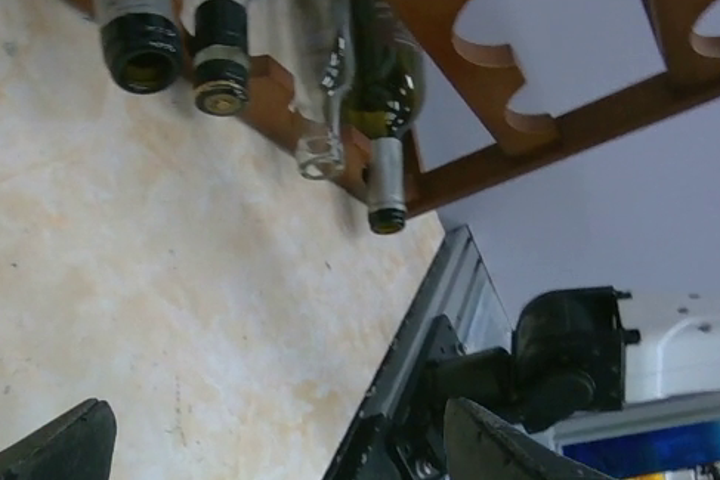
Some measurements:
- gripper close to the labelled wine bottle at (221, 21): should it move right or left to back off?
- right
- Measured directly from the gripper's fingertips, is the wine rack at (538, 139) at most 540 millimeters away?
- yes
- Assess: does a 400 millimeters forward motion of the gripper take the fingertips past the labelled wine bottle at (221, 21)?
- yes
